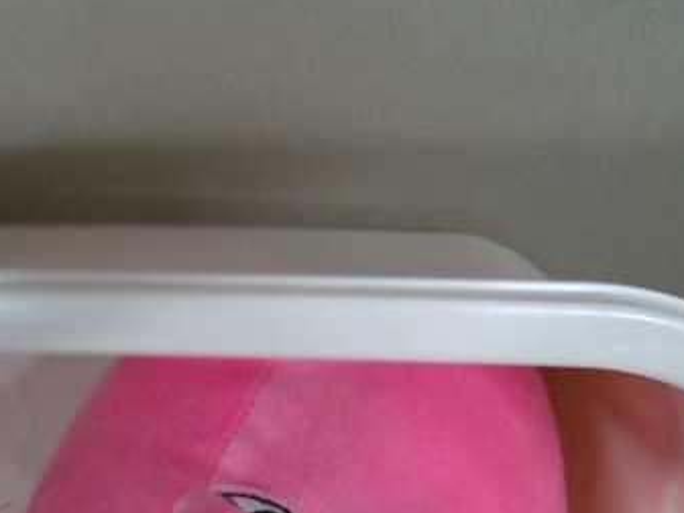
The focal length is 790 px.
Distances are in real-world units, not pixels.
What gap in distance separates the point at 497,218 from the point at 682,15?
0.085 meters

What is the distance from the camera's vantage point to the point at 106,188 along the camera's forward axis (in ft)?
0.897

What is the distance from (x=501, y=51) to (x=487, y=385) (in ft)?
0.389

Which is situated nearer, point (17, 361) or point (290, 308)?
point (290, 308)

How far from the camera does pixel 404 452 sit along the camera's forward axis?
18.1 cm

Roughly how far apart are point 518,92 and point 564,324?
14.8 cm

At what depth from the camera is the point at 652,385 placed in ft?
0.609

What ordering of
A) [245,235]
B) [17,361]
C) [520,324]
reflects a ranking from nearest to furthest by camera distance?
[520,324] → [245,235] → [17,361]

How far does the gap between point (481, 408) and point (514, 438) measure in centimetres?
1.1

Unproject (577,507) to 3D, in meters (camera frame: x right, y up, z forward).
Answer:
(0.077, -0.082, 0.256)

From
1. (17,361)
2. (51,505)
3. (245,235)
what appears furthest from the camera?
(17,361)

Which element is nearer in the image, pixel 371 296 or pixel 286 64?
pixel 371 296

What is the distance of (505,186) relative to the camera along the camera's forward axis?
0.905 ft

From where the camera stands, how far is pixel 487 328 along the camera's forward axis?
13.7 centimetres

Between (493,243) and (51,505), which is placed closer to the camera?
(51,505)

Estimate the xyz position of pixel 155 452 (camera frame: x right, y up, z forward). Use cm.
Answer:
(-4.1, -4.3, 16.8)

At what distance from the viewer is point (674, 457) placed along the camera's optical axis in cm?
19.6

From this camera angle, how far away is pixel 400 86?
0.874ft

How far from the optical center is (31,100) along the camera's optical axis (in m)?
0.264

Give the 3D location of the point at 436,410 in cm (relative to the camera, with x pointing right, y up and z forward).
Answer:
(2.3, -3.7, 19.0)

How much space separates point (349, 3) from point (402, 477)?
0.508 ft

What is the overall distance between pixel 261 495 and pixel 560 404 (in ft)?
0.449

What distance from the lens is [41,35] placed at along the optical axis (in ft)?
0.848
